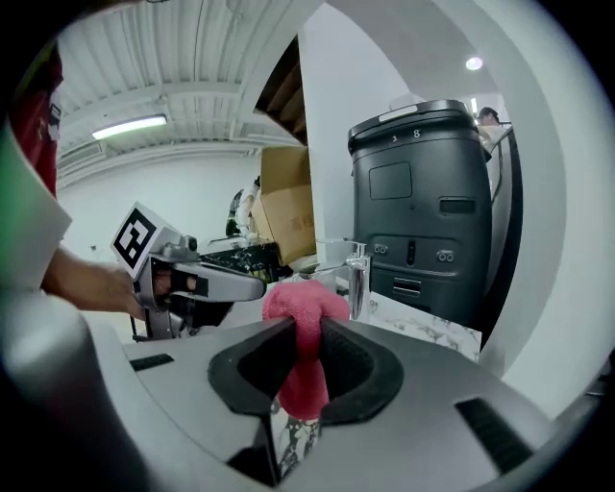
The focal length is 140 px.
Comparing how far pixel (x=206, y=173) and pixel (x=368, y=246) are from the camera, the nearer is pixel (x=368, y=246).
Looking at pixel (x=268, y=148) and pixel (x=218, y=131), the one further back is pixel (x=218, y=131).
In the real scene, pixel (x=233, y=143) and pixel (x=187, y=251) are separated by three hundred thirty-four centimetres, point to point.
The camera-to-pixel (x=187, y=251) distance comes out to sixteen centimetres.
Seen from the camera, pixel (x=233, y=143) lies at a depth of two hundred forty-one centimetres.
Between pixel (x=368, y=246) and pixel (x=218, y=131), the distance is three hundred forty centimetres.
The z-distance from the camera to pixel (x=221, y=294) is thirteen centimetres.
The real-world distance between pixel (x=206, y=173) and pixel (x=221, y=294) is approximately three hundred sixty-two centimetres.
